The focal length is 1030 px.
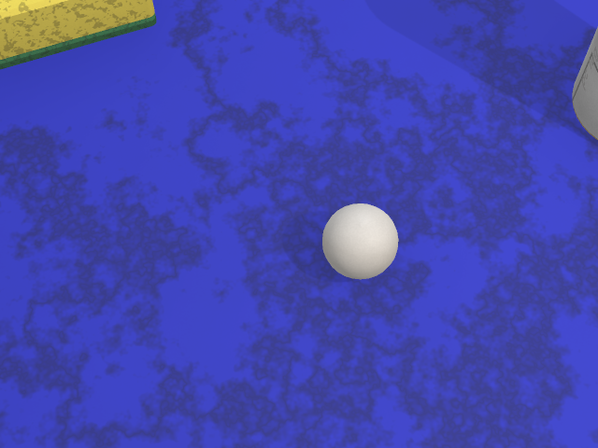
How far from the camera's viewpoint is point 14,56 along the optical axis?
48.5 centimetres

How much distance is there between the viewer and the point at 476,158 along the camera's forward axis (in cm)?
46.6

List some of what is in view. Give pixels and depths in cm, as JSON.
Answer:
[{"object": "ball", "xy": [360, 241], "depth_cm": 41.5}]

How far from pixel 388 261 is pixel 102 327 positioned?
0.402ft

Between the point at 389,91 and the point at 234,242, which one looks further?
the point at 389,91

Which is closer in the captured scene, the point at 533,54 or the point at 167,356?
the point at 167,356

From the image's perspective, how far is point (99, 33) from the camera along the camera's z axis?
491 mm

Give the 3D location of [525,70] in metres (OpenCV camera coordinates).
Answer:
(0.107, -0.073, 0.487)

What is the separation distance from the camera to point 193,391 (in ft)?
1.37

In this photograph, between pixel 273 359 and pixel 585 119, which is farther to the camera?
pixel 585 119

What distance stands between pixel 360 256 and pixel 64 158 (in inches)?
5.80

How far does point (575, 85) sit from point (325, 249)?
14.5 cm

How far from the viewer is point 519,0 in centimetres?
50.6

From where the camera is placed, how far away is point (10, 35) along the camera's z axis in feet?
1.54

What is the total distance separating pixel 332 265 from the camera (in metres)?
0.43

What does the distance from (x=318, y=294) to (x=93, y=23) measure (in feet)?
0.55

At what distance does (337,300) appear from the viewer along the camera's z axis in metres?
0.44

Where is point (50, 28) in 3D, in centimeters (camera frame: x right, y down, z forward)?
(-11.5, -9.0, 47.5)
